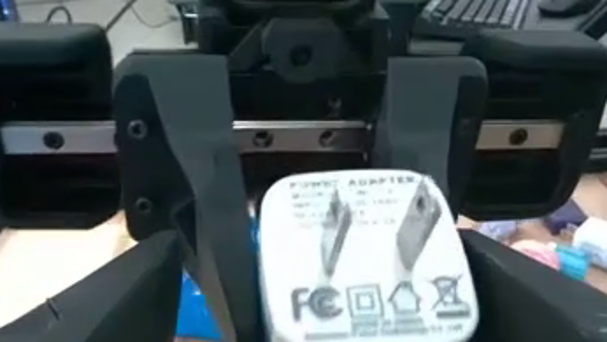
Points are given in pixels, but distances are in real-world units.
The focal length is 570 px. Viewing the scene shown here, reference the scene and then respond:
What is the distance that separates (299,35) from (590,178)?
0.583 m

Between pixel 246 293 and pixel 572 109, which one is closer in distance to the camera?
pixel 246 293

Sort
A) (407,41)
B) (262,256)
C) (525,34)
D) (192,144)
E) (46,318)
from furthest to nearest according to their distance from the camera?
1. (407,41)
2. (525,34)
3. (192,144)
4. (262,256)
5. (46,318)

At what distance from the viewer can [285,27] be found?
0.172 m

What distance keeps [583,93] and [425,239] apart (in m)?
0.113

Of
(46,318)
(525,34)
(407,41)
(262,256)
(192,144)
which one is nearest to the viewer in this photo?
(46,318)

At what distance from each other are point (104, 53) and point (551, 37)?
0.132 m

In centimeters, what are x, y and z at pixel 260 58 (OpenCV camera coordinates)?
(-1.3, -3.4, 17.3)

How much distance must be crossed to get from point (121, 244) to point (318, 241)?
53.2cm

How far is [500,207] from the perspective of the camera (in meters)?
0.195

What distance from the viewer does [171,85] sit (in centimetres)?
13.9

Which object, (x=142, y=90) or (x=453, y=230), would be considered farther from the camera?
(x=142, y=90)

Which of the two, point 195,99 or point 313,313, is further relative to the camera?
point 195,99

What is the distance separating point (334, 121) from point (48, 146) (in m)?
0.086

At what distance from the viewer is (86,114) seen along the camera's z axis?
16.4 centimetres

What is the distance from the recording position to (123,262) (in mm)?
87

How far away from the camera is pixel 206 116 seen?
13.8cm

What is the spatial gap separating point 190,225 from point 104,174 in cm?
4.7

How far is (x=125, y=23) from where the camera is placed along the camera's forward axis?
14.242 feet

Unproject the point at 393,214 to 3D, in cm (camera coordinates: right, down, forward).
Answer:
(1.5, 0.7, 9.5)

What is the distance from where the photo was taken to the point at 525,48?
0.166 meters

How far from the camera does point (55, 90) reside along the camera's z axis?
6.29 inches

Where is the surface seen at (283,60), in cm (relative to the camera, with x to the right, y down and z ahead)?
(-0.6, -3.3, 17.1)
